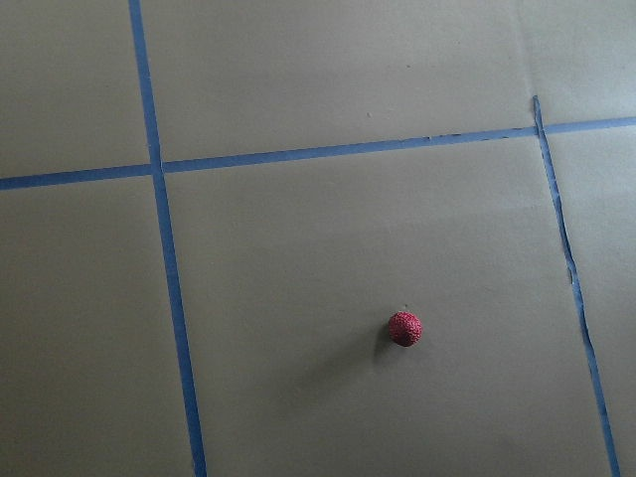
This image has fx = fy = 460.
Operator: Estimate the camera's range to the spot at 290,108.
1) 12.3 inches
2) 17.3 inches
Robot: 2
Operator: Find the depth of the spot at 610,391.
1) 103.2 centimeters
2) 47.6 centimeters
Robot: 2
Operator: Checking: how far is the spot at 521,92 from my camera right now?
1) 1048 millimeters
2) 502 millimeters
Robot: 2
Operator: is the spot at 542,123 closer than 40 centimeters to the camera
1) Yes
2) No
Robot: 2
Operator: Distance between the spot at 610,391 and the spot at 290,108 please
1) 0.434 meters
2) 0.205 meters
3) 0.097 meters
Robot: 1
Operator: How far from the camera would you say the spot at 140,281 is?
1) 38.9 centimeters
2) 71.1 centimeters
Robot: 1
